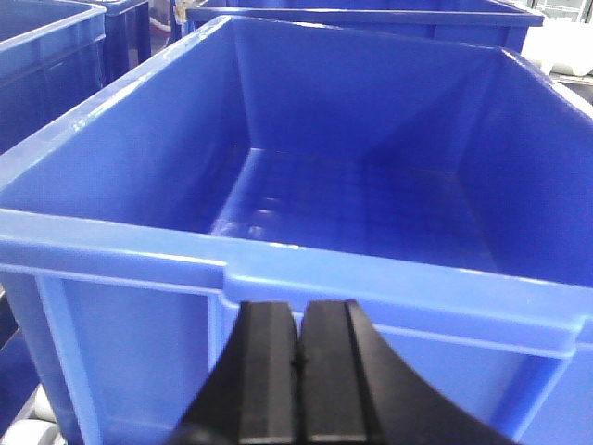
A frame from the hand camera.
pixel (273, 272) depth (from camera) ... 16.3cm.
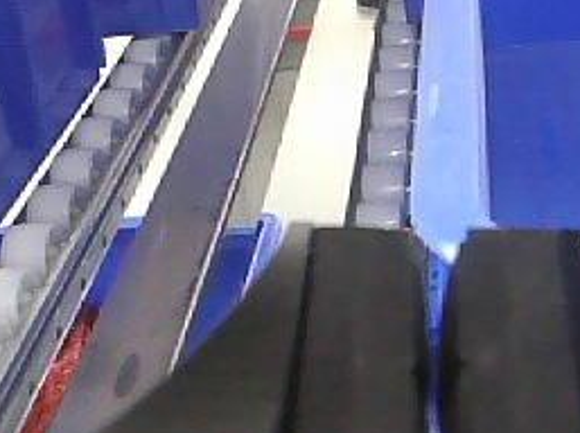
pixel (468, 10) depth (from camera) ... 31.1cm.
